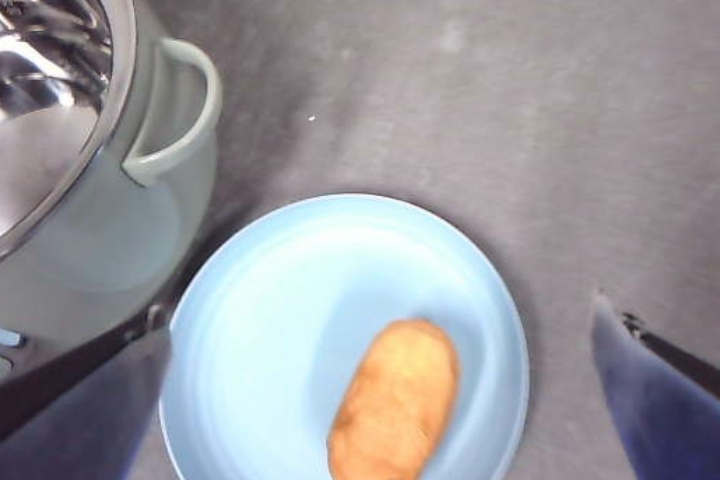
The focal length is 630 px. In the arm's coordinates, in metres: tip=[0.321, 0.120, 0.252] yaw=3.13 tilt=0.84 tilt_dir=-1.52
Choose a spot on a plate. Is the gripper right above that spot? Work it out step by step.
Plate: pixel (276, 288)
Going straight down, the gripper lands at: (401, 433)
Error right in the picture ≈ -0.077 m
Error up in the picture ≈ 0.086 m
Picture right, in the arm's axes = (cos(yaw), sin(yaw)) = (cos(3.13), sin(3.13)) = (-1.000, 0.012)
Picture up, in the arm's axes = (-sin(yaw), cos(yaw)) = (-0.012, -1.000)
Move = error right * picture right + error up * picture up = -0.077 * (-1.000, 0.012) + 0.086 * (-0.012, -1.000) = (0.076, -0.087) m
Goal = tip + move = (0.321, 0.120) + (0.076, -0.087) = (0.397, 0.033) m
Length of the move = sqrt(0.076^2 + (-0.087)^2) = 0.116 m
Lined up (within 0.02 m)? 0.116 >= 0.02, so no
